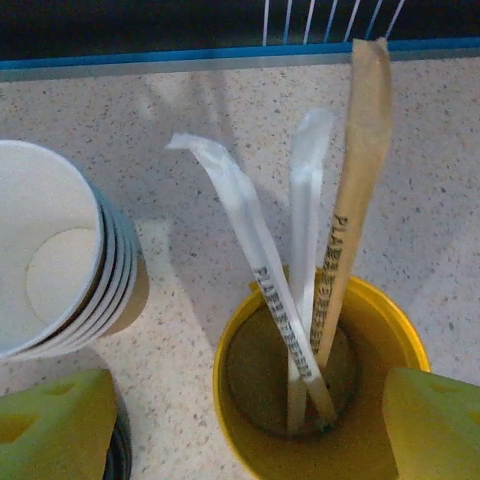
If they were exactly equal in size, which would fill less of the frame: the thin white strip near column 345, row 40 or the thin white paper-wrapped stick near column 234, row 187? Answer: the thin white strip
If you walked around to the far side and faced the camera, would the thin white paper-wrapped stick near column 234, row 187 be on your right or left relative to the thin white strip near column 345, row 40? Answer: right
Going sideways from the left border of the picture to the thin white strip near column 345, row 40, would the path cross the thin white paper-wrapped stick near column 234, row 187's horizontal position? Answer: yes
